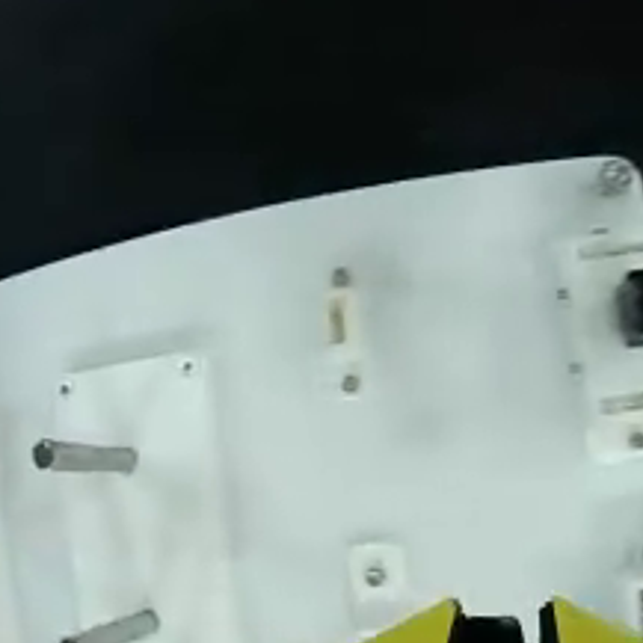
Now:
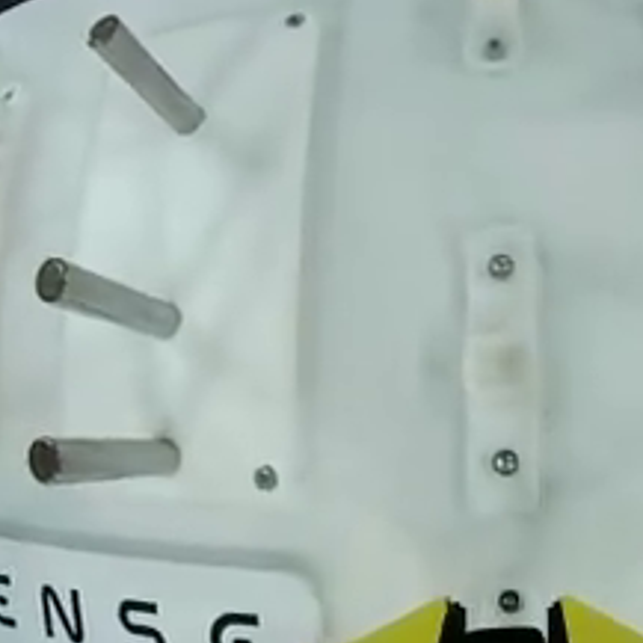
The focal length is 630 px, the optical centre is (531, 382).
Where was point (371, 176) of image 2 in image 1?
[273, 504]
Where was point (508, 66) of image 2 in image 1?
[363, 396]
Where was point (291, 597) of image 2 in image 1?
out of view
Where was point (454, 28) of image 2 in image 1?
[317, 354]
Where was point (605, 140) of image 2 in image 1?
[450, 456]
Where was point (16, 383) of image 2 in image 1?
out of view
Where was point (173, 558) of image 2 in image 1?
out of view
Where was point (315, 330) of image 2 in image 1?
[257, 625]
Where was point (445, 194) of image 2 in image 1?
[331, 517]
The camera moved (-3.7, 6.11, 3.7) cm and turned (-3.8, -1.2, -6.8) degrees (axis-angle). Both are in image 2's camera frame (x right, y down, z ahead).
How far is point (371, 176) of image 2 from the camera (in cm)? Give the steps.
In image 1: (273, 504)
Lens distortion: too large to triangulate
Estimated depth ≈ 13.2 cm
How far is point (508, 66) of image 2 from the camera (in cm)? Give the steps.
In image 1: (363, 396)
Lens distortion: too large to triangulate
Estimated depth ≈ 13.6 cm
